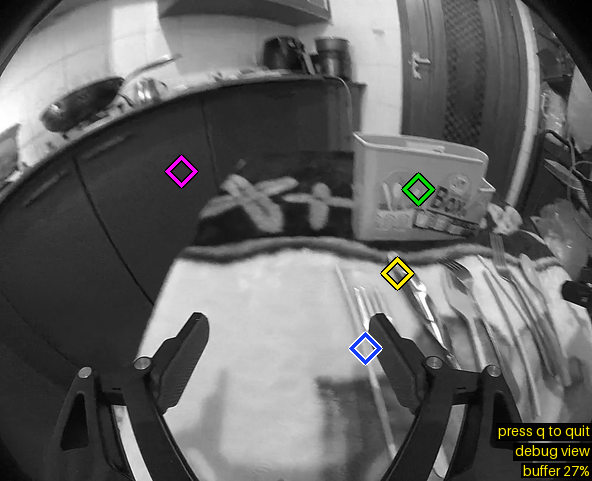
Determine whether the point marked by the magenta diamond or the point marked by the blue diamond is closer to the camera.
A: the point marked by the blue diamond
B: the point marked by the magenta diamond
A: the point marked by the blue diamond
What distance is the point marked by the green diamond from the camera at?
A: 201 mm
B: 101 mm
A: 201 mm
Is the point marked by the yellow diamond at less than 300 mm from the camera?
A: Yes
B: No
A: Yes
